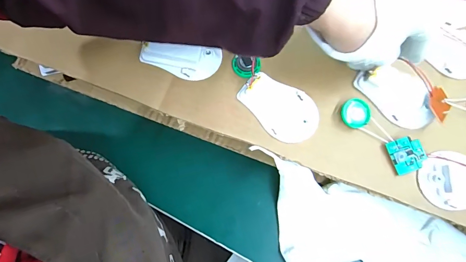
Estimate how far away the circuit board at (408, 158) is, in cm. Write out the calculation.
Edges: (399, 137), (414, 171)
Physical span ~ 3.4 cm
Span in pixels = sqrt((414 - 399)**2 + (171 - 137)**2) = 37 px
Focal length ~ 320 px
Depth = focal length * physical span / span in pixels = 320 * 3.4 / 37 = 29.4 cm
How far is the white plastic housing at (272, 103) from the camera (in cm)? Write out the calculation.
Edges: (250, 78), (309, 137)
Physical span ~ 8.1 cm
Span in pixels = sqrt((309 - 250)**2 + (137 - 78)**2) = 83 px
Depth = focal length * physical span / span in pixels = 320 * 8.1 / 83 = 31.2 cm
